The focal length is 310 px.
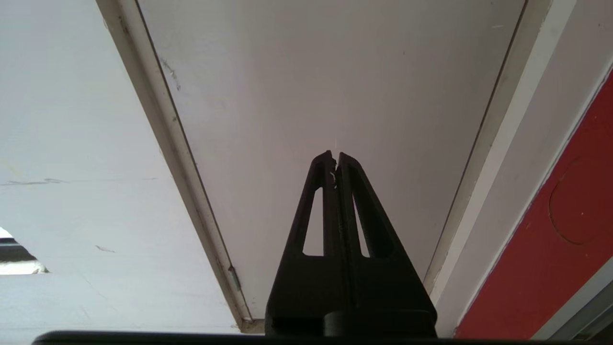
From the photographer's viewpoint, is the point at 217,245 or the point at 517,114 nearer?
the point at 517,114

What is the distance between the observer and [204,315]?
0.912 meters

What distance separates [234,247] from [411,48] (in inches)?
22.09

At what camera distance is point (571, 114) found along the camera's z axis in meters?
0.468

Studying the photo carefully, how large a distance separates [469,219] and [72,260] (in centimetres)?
91.8

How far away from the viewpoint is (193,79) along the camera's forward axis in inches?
18.66

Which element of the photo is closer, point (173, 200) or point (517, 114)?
point (517, 114)

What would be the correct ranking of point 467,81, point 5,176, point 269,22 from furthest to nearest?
point 5,176 → point 467,81 → point 269,22

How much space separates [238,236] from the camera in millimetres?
715

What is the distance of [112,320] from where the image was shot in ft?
3.130

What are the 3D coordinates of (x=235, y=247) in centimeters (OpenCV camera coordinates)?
(-17.1, 16.8, 73.9)

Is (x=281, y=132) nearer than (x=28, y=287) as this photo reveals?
Yes

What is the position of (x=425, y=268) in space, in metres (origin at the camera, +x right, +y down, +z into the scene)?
(0.301, 0.233, 0.793)

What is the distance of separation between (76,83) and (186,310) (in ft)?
2.257

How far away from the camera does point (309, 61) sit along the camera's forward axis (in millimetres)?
457

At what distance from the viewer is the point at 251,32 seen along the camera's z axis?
431 mm

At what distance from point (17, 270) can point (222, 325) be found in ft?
1.818

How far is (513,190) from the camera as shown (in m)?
0.567

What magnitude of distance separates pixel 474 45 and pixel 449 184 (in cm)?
26.6

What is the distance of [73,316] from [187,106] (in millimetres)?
877

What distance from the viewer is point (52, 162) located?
544 millimetres

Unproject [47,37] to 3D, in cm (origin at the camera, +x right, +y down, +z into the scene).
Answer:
(-34.6, -18.6, 40.9)

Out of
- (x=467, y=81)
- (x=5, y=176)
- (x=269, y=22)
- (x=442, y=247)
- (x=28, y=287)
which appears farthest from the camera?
(x=28, y=287)
